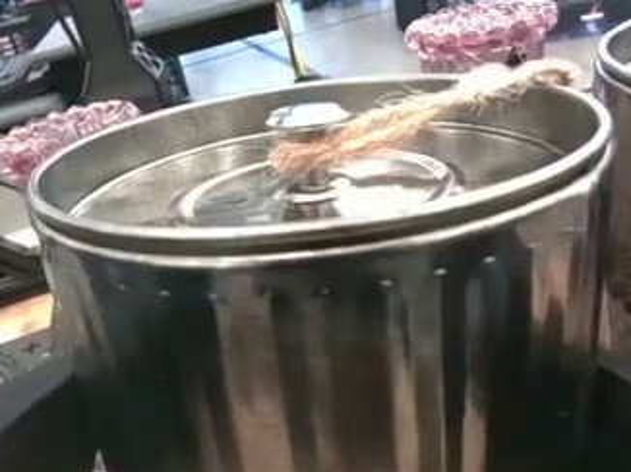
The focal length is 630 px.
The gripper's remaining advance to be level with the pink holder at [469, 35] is 0.07 m.
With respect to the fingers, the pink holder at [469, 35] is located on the right.
